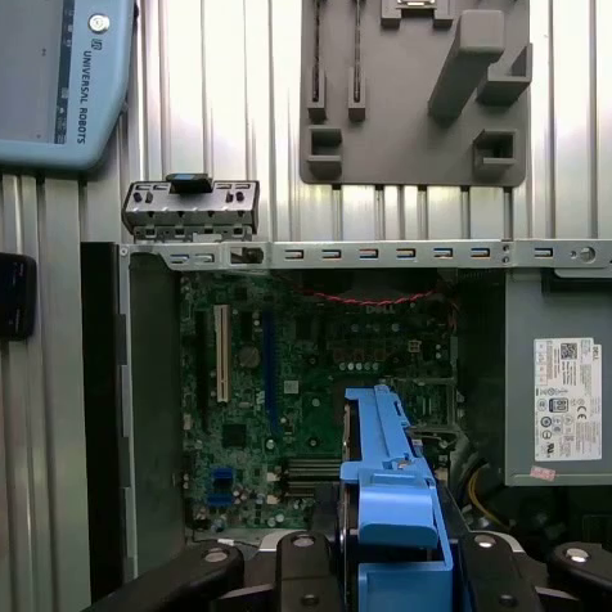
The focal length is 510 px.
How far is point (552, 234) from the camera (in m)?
0.477
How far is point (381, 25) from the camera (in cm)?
46.0
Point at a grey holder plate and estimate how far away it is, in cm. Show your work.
Pixel: (378, 139)
Edge pixels: (303, 88), (526, 90)
Size in the image = √((526 − 303)² + (90 − 88)²) = 223 px
Physical size ≈ 19.6 cm
Distance from the camera = focal length × physical size / size in the image = 510 × 19.6 / 223 = 44.8 cm
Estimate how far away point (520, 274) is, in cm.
31.6
